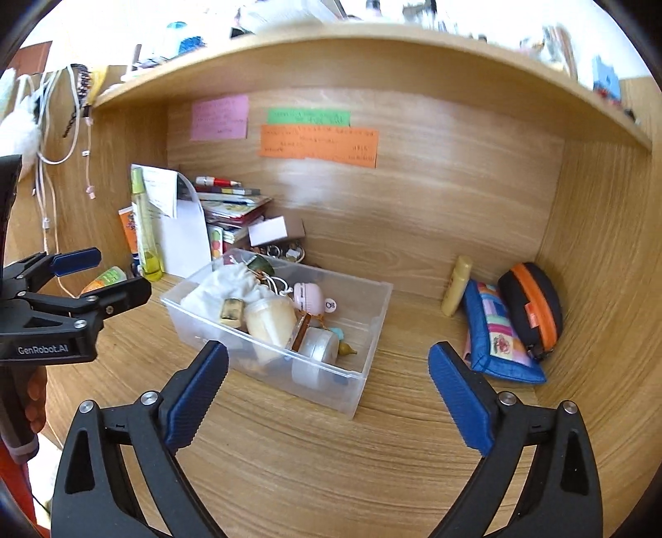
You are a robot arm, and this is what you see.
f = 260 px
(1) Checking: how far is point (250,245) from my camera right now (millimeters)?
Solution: It's 435 millimeters away.
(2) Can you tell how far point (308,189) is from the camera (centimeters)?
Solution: Point (308,189) sits about 42.5 centimeters away.
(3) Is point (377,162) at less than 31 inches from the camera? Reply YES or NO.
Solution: YES.
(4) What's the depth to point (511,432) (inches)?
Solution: 1.9 inches from the camera.
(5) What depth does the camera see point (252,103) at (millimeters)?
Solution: It's about 370 millimeters away.
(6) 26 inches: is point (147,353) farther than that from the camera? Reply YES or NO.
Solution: NO.
